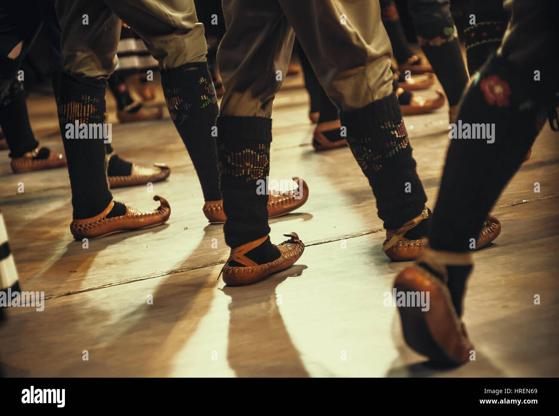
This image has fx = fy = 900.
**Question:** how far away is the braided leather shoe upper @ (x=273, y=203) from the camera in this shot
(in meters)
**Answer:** 2.46 m.

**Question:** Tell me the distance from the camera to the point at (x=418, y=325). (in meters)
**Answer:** 1.54 m or so.

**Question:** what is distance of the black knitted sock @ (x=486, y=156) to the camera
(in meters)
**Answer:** About 1.51 m.

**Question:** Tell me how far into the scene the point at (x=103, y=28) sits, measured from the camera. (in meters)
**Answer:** It's 2.38 m away.

